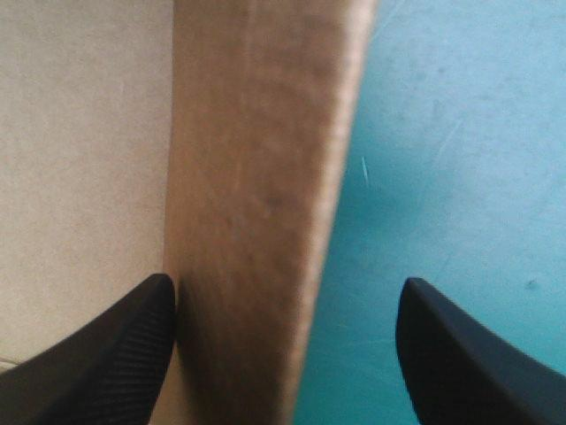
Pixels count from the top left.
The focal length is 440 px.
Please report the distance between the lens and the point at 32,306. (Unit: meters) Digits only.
0.190
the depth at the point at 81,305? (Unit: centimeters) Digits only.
18.5
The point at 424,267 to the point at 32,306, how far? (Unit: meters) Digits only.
0.165
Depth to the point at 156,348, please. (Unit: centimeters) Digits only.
10.5
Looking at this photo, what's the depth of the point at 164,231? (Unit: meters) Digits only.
0.172
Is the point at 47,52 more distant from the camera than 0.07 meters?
Yes
